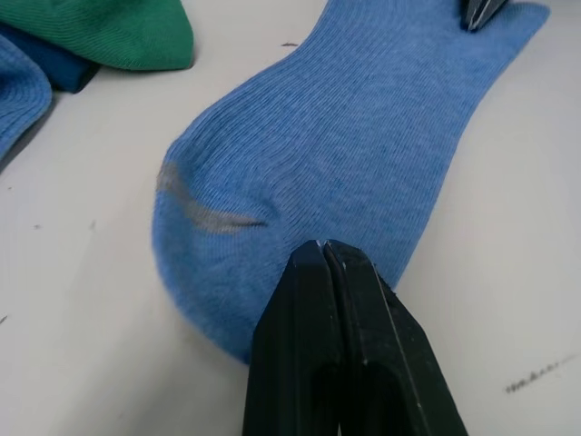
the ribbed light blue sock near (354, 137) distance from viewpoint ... 12.0 cm
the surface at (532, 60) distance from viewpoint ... 15.3 cm
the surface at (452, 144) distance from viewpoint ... 12.2 cm
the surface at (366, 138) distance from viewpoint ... 12.0 cm
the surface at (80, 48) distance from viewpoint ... 14.0 cm
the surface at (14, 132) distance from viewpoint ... 12.5 cm
